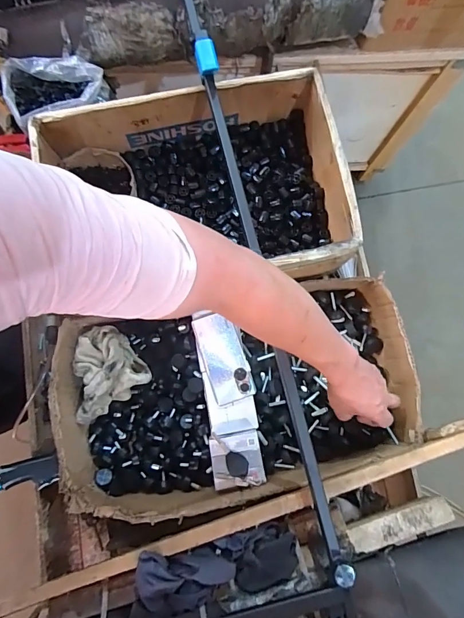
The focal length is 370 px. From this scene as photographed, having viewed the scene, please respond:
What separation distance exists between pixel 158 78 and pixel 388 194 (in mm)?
1059

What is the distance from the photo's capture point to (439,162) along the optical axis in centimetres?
152.2

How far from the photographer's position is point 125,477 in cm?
67.1

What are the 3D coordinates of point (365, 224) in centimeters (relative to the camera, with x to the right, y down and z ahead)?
(56.2, -35.8, 154.6)

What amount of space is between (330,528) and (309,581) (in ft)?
0.310

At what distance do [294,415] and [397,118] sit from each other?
1059 millimetres

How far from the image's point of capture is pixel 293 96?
694 mm

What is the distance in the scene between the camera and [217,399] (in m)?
0.653

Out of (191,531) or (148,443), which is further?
(148,443)

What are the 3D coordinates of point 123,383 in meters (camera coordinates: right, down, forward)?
(-0.188, 0.129, 0.638)

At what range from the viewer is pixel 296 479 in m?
0.595

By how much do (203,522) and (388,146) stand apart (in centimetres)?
129.3

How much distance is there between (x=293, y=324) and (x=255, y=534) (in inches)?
13.19

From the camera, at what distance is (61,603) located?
553 mm

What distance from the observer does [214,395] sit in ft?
2.145

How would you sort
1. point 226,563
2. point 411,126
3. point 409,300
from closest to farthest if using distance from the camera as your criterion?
point 226,563
point 411,126
point 409,300

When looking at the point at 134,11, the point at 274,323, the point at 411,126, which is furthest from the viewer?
the point at 411,126

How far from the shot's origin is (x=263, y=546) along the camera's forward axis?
54.0cm

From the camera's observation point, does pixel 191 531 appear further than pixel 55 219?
Yes

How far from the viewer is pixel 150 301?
0.320 meters

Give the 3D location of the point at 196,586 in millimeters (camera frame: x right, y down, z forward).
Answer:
(-49, 382, 515)

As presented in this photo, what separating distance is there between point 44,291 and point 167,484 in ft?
1.705

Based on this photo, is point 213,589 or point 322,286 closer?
point 213,589
